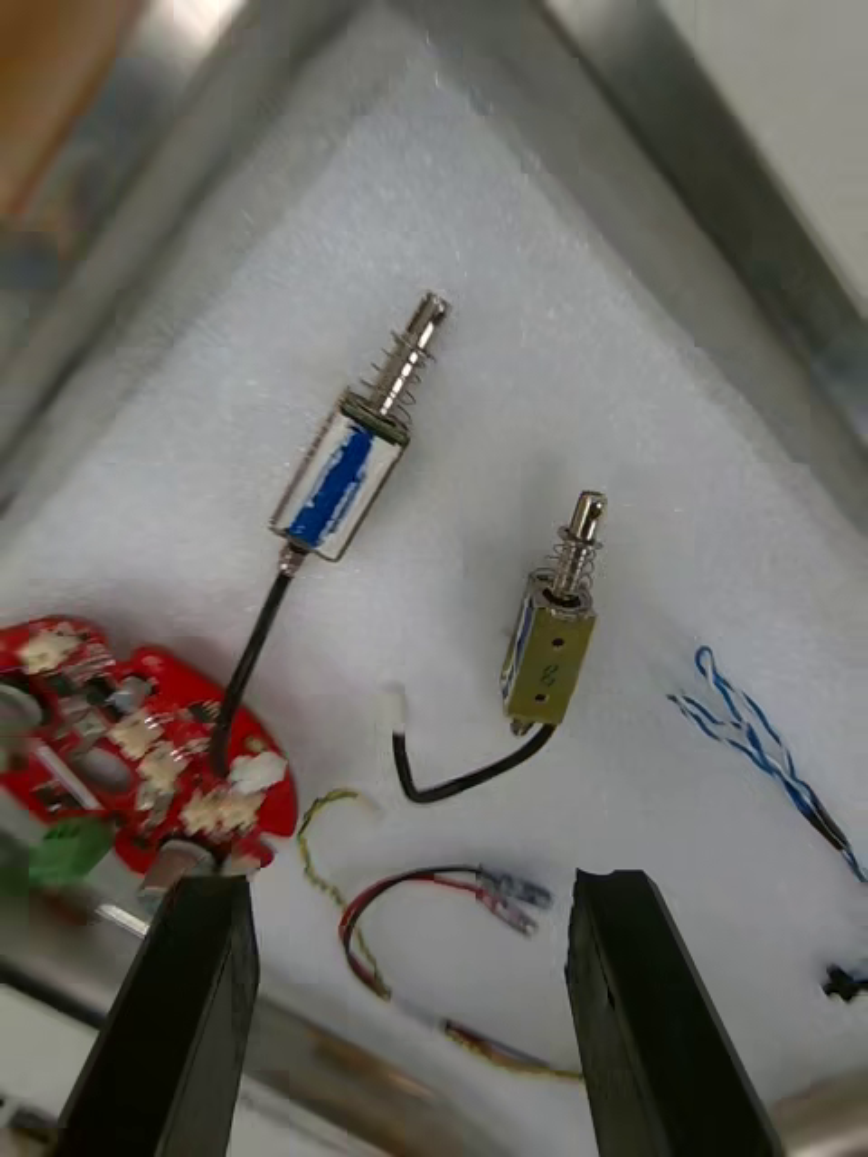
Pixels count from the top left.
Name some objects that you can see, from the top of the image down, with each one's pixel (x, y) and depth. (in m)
small black part: [60, 684], 0.164 m
small black part: [98, 689], 0.162 m
small black part: [203, 713], 0.163 m
blue and white wire: [733, 718], 0.180 m
red circuit board: [125, 742], 0.168 m
small black part: [55, 796], 0.191 m
red and black wire: [460, 877], 0.209 m

